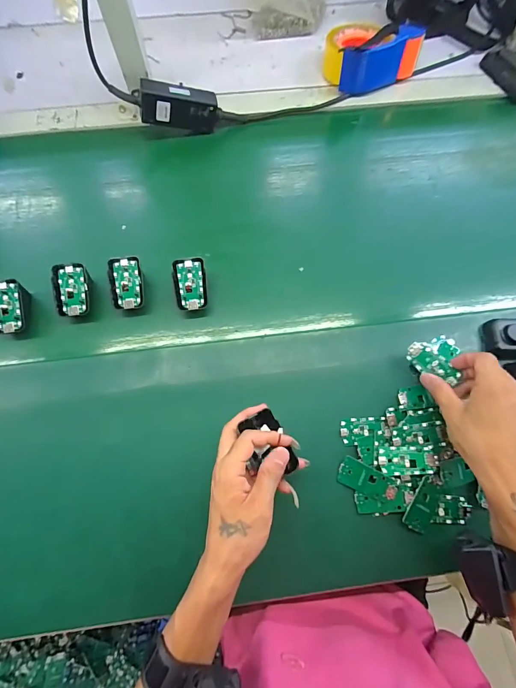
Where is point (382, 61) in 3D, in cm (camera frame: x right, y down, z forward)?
(21.0, -47.6, 56.0)

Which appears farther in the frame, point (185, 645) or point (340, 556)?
point (340, 556)

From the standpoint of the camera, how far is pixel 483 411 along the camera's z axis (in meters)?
0.32

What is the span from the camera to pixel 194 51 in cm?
63.4

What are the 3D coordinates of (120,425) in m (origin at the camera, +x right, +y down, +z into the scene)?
(-0.172, 0.102, 0.414)

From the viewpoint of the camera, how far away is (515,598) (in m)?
0.31

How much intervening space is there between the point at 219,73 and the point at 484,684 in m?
0.94

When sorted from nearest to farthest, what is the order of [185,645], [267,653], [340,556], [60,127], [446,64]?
[185,645]
[267,653]
[340,556]
[60,127]
[446,64]

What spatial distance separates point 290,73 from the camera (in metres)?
0.60

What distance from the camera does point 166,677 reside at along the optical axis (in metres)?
0.27

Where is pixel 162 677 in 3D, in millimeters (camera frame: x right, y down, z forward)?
(-77, 270, 269)

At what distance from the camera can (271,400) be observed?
0.42 m

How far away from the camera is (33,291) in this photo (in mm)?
489

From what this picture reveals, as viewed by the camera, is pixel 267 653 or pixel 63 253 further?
pixel 63 253

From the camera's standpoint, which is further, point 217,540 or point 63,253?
point 63,253

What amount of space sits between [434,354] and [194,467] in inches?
12.67

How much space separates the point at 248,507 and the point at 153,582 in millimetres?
163

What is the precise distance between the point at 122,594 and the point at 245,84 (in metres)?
0.78

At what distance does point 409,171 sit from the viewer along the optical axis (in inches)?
21.61

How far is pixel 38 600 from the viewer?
1.162ft

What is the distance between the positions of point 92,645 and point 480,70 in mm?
1285

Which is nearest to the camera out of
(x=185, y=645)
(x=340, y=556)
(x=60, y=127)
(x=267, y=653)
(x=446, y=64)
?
(x=185, y=645)

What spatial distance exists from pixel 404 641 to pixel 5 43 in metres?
1.15
